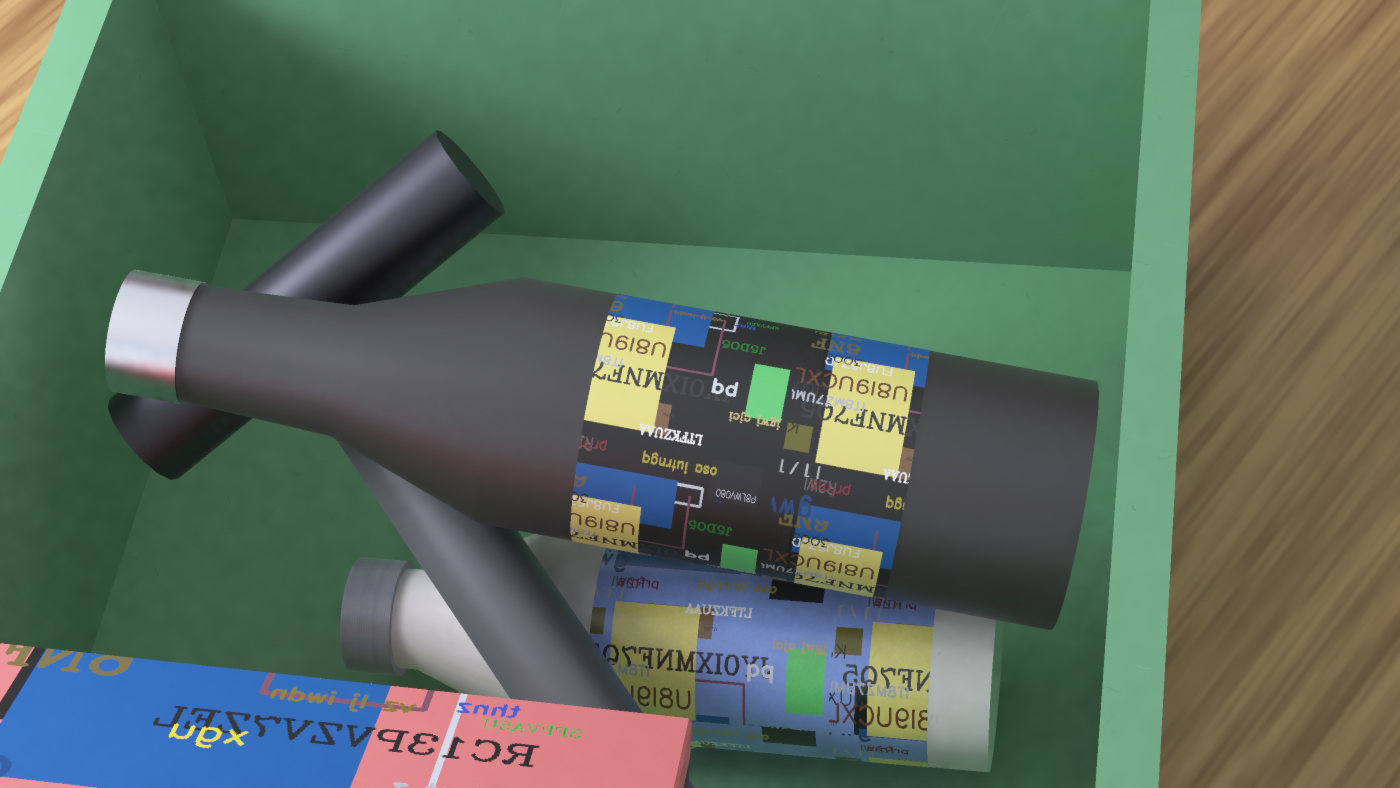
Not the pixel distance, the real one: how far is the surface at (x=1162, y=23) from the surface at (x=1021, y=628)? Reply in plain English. roughly 0.16 metres
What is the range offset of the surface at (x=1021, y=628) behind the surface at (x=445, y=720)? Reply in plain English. by 0.12 metres
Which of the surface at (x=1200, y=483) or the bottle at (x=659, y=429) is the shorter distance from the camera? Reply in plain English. The bottle at (x=659, y=429) is in front.
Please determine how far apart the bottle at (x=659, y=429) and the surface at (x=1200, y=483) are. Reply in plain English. 0.20 metres or so.
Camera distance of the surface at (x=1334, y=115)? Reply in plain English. I'd say 0.82 metres.
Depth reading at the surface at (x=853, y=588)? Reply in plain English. It's roughly 0.63 metres from the lens.
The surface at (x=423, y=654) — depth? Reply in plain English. It's 0.69 metres away.
